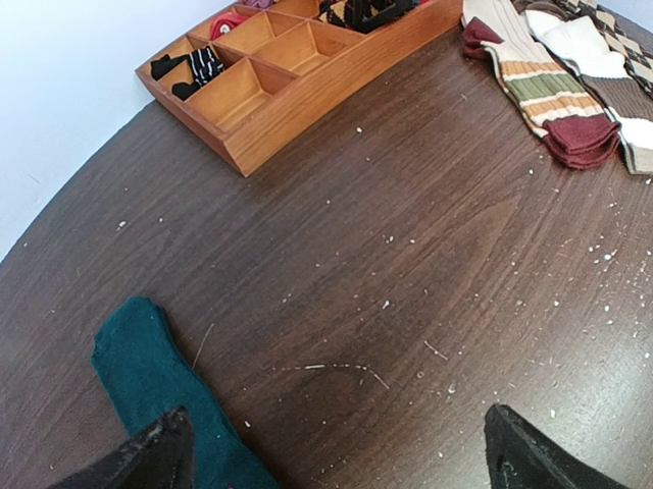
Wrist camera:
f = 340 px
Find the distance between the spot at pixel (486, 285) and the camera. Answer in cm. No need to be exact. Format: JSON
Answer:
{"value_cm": 21}
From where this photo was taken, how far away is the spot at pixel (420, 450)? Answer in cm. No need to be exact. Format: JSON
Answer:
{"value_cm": 18}
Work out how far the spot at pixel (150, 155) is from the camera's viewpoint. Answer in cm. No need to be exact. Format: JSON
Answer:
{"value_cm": 34}
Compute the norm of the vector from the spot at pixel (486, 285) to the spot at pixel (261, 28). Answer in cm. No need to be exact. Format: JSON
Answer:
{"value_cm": 40}
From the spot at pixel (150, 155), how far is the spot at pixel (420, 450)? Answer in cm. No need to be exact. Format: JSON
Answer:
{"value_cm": 39}
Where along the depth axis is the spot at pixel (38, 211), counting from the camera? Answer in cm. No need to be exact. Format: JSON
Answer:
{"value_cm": 37}
